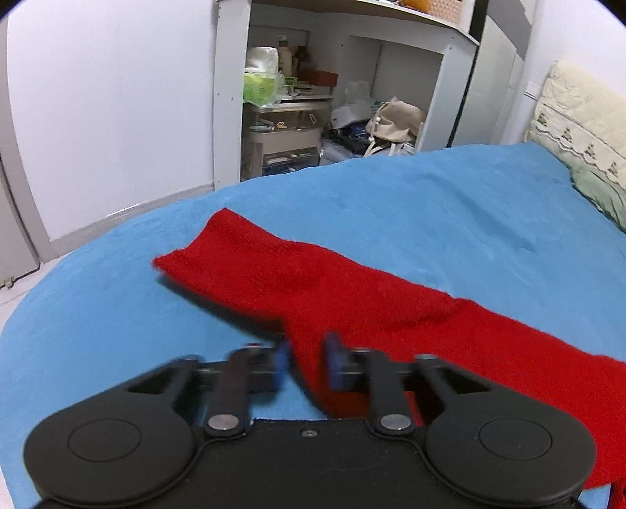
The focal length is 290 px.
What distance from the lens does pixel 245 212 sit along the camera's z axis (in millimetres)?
246

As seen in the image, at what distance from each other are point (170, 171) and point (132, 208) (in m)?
0.195

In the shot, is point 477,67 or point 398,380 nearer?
point 398,380

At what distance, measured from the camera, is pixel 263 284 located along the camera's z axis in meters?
0.175

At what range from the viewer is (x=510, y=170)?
501 millimetres

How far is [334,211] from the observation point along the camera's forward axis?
264 mm

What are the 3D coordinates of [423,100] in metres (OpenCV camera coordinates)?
(0.326, -0.489, 0.687)

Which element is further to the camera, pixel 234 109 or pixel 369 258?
pixel 234 109

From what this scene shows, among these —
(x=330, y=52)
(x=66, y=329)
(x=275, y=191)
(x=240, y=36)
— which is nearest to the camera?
(x=66, y=329)

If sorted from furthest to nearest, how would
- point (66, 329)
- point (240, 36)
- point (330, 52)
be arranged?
point (330, 52) > point (240, 36) > point (66, 329)

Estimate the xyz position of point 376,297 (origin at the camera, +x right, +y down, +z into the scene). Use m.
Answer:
(0.041, 0.016, 0.174)

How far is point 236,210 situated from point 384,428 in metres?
0.224

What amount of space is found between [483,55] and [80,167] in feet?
5.195

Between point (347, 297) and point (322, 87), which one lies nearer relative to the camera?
point (347, 297)

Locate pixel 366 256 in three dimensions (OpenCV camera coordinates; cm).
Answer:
(4.4, -1.1, 22.6)

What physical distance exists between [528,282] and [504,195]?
0.208 metres

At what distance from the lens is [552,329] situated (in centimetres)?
20.1

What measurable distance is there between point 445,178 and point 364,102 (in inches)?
26.97

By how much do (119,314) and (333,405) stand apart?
140 millimetres

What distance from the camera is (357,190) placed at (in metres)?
0.295

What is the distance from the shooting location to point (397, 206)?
0.284 metres

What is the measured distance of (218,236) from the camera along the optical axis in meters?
0.205

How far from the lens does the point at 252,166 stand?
2.875 feet
